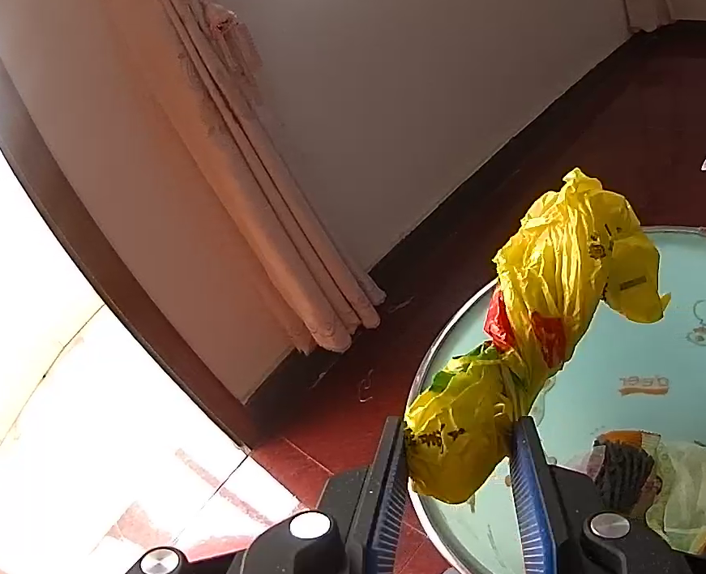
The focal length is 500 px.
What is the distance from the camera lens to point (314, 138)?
1086 mm

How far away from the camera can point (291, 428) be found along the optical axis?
1127 mm

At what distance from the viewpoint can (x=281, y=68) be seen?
0.99m

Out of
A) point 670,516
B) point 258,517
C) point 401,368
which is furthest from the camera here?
point 401,368

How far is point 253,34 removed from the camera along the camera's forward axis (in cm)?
92.8

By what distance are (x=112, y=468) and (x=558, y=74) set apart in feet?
6.75

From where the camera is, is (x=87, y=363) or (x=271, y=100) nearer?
(x=271, y=100)

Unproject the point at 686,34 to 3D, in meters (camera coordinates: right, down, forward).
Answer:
(1.622, -1.348, 1.902)

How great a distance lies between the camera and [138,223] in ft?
2.82

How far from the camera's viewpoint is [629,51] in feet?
6.28

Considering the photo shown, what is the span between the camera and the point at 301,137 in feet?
3.49

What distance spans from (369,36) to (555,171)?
773 mm

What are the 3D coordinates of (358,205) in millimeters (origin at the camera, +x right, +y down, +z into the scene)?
(11, -197, 1211)

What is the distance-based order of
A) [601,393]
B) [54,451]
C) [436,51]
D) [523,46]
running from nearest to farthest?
[601,393] → [436,51] → [523,46] → [54,451]

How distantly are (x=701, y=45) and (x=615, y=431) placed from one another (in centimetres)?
252.0

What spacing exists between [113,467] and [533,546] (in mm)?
1614

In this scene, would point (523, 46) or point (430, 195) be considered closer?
point (430, 195)

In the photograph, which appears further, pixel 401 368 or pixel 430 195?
pixel 430 195

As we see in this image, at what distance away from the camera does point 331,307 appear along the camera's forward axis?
1.02 m

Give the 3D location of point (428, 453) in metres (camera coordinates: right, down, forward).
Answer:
(0.016, 0.038, 0.108)

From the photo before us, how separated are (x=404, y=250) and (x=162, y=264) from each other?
0.65 metres

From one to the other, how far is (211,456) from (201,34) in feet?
3.17

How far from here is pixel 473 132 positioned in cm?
141.8
